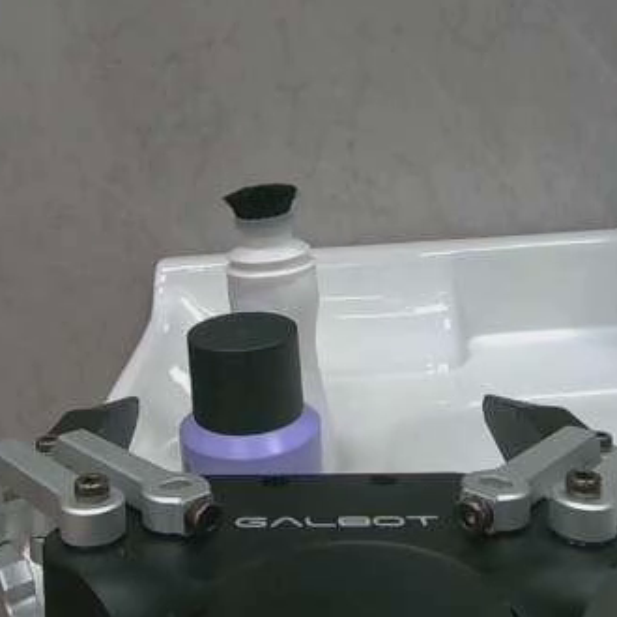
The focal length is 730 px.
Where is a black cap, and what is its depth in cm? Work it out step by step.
Pixel: (243, 354)
Edge pixels: (192, 377), (300, 369)
Apparent size = sqrt((300 - 192)^2 + (377 - 369)^2) = 108 px
True size: about 3.3 cm
Distance = focal length * true size / apparent size = 730 * 3.3 / 108 = 22.3 cm
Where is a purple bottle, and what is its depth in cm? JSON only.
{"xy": [253, 427], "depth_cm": 21.6}
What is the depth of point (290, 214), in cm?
32.2
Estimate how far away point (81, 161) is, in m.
0.54
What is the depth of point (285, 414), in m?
0.22
